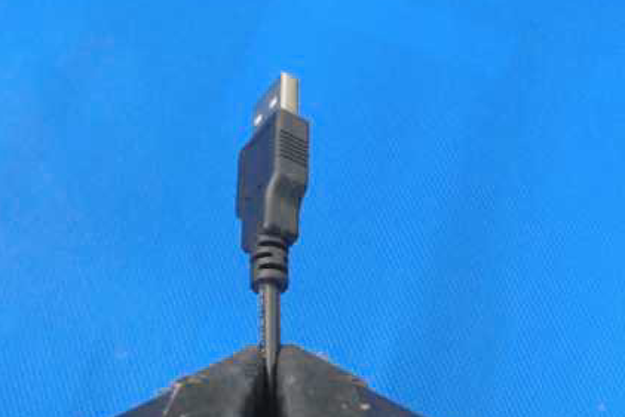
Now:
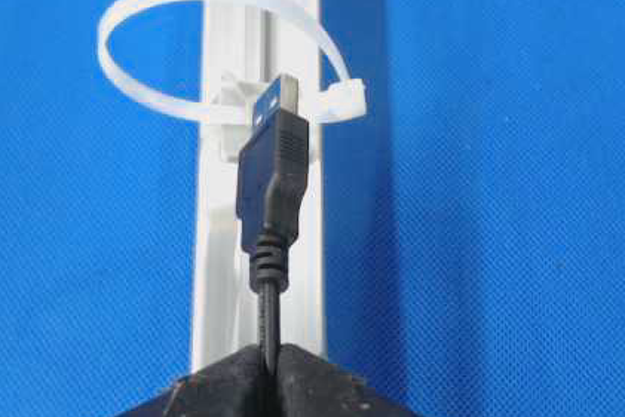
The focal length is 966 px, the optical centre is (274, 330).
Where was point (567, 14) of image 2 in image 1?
out of view
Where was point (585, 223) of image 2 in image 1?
out of view
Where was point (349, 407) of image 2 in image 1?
on the gripper
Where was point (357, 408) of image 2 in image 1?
on the gripper
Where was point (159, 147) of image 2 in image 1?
out of view
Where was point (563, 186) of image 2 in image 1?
out of view
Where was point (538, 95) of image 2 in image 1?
out of view
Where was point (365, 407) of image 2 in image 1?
on the gripper
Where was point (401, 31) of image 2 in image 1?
out of view
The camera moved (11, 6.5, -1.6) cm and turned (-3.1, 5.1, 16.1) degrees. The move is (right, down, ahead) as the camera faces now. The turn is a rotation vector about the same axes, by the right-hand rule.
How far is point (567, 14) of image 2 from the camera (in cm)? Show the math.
In image 1: out of view, so can't triangulate
Depth by eye: about 28.1 cm
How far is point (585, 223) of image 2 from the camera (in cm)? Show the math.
In image 1: out of view, so can't triangulate
Depth by eye: about 25.6 cm
